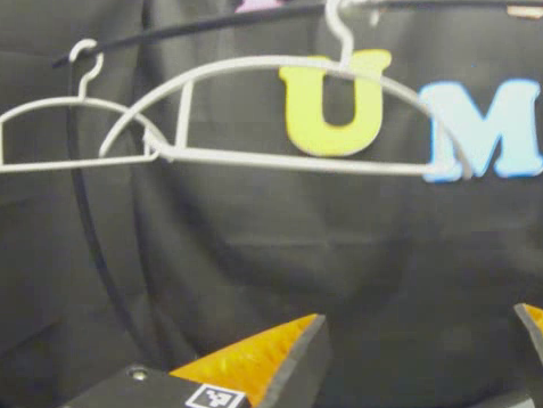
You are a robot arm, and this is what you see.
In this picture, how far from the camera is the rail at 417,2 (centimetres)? 24.9 cm.
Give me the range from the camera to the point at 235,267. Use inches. 44.5 in.
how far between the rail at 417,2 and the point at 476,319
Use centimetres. 110.5 cm.
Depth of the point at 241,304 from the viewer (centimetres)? 114.8 cm.
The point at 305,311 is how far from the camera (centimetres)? 110.5 cm.
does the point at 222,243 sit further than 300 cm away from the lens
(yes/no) No.
